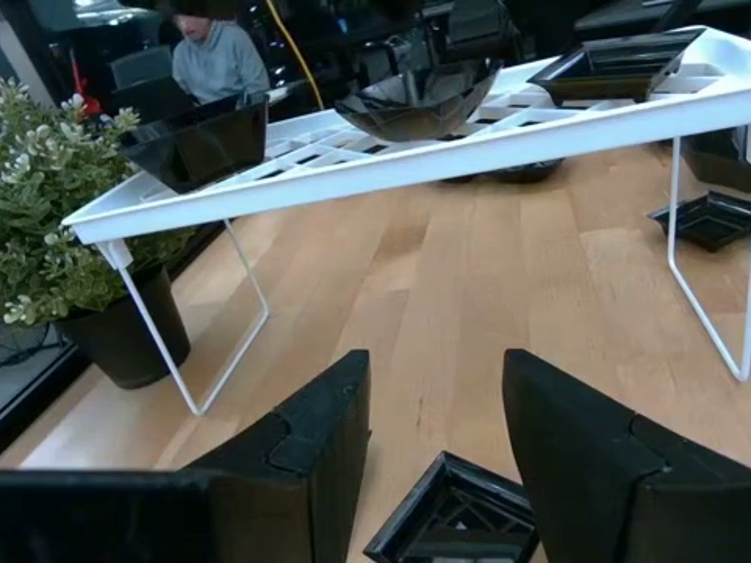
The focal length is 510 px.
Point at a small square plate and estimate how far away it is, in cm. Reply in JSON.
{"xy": [463, 518], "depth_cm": 22.7}
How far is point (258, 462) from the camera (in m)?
0.06
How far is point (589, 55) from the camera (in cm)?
26.8
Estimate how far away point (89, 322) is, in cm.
33.9
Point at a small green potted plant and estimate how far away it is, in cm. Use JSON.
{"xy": [14, 166], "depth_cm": 28.0}
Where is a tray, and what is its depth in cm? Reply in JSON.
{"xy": [714, 216], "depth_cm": 36.5}
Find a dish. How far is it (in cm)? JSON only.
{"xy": [427, 114], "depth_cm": 22.5}
